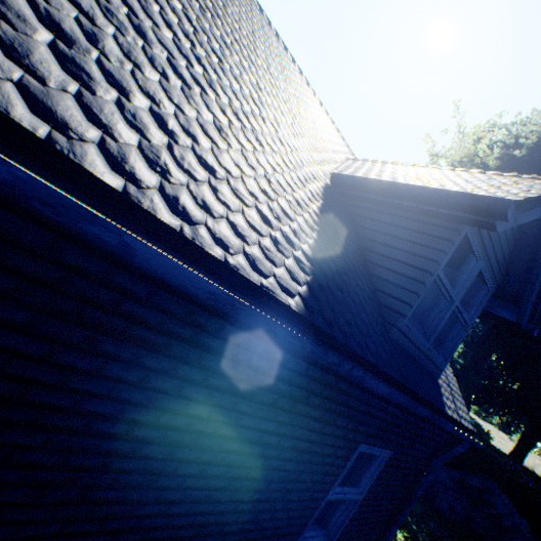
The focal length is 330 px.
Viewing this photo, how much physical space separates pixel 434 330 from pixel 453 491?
13.6 meters

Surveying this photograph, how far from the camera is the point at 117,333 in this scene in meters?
1.81

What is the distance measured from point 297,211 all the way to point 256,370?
1466mm

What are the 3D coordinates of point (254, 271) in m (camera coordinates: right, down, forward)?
(-0.09, 0.01, 1.92)

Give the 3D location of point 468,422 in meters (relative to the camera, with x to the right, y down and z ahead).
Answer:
(3.66, 2.81, 5.65)

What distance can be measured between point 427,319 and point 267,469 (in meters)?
4.01

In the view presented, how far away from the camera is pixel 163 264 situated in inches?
53.8

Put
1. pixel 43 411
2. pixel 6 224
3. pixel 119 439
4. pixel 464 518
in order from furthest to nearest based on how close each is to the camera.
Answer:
pixel 464 518 → pixel 119 439 → pixel 43 411 → pixel 6 224

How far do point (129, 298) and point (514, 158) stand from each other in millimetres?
33010

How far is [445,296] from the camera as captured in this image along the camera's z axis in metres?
4.34

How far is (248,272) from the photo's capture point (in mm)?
1861

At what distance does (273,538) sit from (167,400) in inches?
101

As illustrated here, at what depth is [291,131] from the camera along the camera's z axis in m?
4.26

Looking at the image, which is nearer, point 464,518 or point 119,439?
point 119,439

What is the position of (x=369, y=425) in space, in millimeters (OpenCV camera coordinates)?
(1209, 1897, 3815)

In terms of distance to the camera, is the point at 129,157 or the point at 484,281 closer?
the point at 129,157

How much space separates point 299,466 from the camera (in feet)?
10.7

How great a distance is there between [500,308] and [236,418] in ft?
16.4

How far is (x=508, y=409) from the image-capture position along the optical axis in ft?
118

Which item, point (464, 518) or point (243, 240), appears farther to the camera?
point (464, 518)

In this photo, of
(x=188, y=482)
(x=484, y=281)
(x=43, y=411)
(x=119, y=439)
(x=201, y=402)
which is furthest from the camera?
(x=484, y=281)

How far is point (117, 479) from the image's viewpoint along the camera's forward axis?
210 centimetres

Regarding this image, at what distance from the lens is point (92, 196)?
139cm
